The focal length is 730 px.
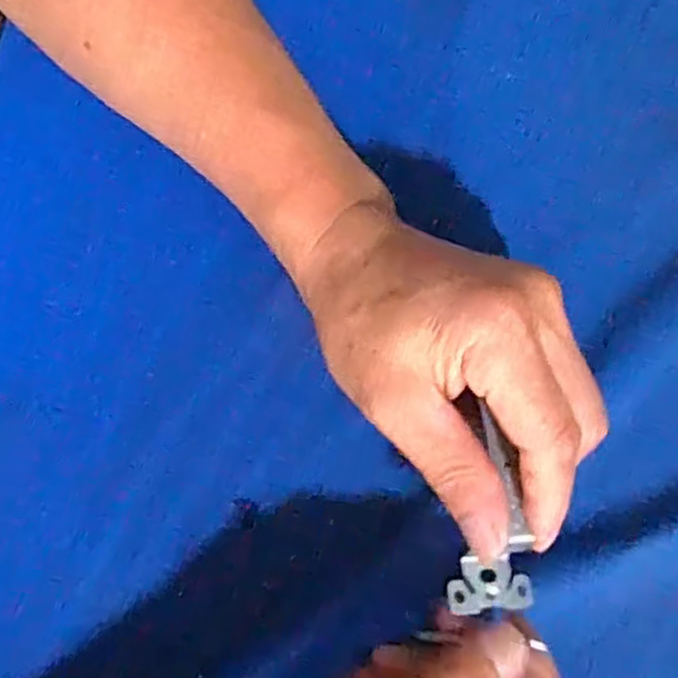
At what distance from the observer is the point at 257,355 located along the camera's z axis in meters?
0.332

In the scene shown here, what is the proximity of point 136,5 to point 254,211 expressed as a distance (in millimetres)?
91

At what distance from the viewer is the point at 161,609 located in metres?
0.319

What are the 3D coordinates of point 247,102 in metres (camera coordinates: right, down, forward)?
(-0.035, -0.092, 0.274)

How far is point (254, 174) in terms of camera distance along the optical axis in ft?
0.910

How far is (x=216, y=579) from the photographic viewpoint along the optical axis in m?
0.321

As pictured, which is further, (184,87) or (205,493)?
(205,493)

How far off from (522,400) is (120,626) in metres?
0.198

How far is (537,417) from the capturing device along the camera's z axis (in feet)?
0.753

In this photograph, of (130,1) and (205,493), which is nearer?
(130,1)

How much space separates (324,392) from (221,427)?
0.164 feet

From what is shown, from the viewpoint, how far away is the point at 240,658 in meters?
0.309

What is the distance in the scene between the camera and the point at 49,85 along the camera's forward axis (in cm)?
32.1

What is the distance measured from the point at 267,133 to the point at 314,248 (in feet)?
0.157

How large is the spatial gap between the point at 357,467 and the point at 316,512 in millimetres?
26

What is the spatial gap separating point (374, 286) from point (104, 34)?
148mm

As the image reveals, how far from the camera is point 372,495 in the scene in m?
0.317

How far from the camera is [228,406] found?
1.102 ft

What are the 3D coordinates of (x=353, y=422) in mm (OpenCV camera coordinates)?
(7, 34, 322)

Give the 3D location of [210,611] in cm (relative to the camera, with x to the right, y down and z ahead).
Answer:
(-5.3, 11.0, 31.7)
